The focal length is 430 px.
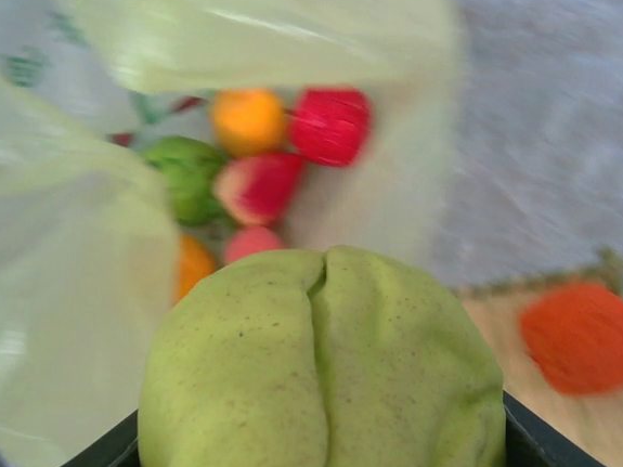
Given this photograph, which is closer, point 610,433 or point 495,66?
point 610,433

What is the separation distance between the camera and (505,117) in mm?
335

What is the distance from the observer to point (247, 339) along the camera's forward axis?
6.7cm

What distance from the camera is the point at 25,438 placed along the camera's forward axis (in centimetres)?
30.8

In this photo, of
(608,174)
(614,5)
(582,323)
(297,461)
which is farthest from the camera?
(614,5)

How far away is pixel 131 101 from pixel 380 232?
0.204 meters

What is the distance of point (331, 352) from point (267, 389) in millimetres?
12

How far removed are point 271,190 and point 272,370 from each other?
0.255m

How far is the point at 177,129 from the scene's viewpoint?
1.105 ft

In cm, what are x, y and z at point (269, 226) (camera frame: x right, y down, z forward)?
(-3.4, -0.5, 34.4)

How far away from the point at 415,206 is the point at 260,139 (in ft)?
0.429

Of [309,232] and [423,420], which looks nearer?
[423,420]

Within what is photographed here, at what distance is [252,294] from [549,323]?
212 mm

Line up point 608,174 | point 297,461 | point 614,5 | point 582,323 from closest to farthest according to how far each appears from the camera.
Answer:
point 297,461 < point 582,323 < point 608,174 < point 614,5

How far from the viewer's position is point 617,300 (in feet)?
0.707

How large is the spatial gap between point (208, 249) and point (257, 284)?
0.281m

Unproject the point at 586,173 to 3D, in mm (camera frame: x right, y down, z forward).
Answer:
(200, -43, 301)

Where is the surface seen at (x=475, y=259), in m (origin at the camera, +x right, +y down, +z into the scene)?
(0.115, 0.018, 0.295)

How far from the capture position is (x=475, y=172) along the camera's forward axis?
0.322 meters

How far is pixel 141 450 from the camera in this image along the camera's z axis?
6.3 centimetres

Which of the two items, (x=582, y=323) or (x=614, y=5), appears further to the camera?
(x=614, y=5)

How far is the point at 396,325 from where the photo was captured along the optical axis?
0.074 metres

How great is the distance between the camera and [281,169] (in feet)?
1.038
